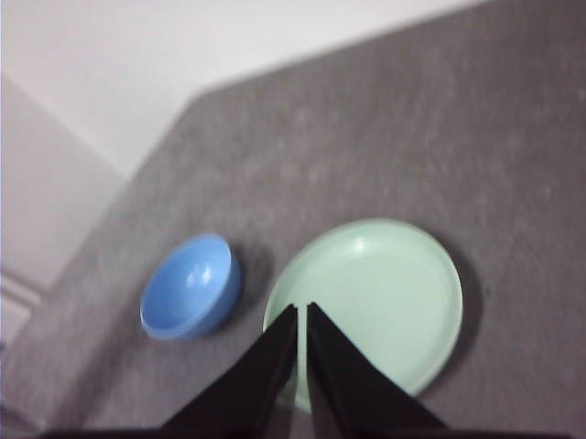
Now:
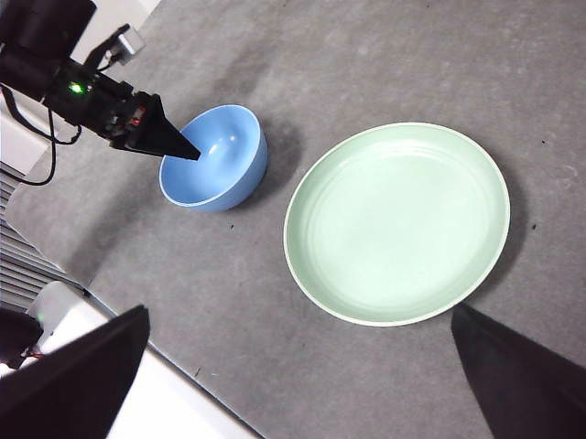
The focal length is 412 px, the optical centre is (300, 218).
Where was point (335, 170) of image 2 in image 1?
[304, 275]
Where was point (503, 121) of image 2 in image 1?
[439, 209]
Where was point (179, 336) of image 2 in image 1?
out of view
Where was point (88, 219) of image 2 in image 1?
[72, 372]
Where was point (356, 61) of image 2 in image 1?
[310, 185]
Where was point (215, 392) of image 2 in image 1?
out of view
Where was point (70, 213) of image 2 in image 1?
[54, 369]
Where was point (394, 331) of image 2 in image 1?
hidden
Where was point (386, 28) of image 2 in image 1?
[331, 156]
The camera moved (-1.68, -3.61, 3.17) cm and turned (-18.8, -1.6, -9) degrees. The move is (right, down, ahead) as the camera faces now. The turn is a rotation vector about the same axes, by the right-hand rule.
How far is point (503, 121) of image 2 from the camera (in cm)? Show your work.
In image 1: (439, 209)
Lens distortion: small
Corrected for the turn = (439, 209) rotated by (18.8, 1.6, 9) degrees = (471, 93)
Shift in x = 471 - 503 = -32 px
Pixels from centre = 471 - 300 = 171 px
Depth = (focal length × move right - pixels from centre × move ahead) / shift = (412 × (-1.68) - 171 × 3.17) / (-32) = (-692.16 - 542.07) / (-32) = -1234.23 / (-32) = 38.6 cm
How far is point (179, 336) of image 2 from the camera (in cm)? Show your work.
In image 1: out of view, so can't triangulate
Estimated depth ≈ 43.3 cm
